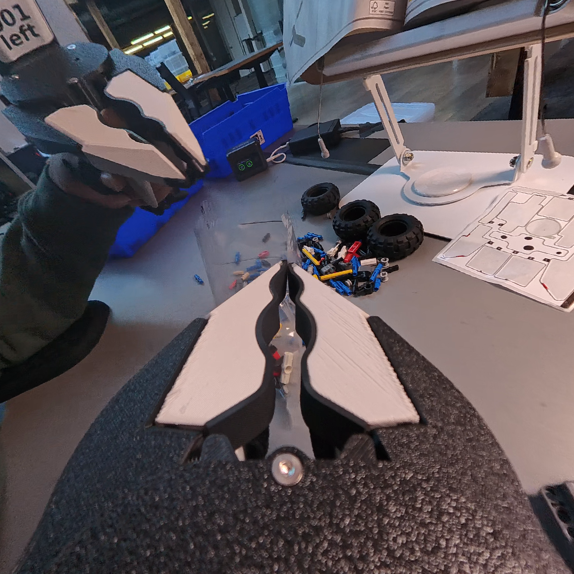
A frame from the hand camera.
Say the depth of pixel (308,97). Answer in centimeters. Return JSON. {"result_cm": 394}
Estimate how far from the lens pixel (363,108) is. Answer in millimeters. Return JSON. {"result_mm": 1384}
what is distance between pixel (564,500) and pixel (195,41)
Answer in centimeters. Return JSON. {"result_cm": 627}
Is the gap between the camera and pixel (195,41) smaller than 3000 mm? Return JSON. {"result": false}
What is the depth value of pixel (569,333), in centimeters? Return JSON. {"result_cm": 18}
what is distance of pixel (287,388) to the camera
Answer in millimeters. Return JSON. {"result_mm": 227}
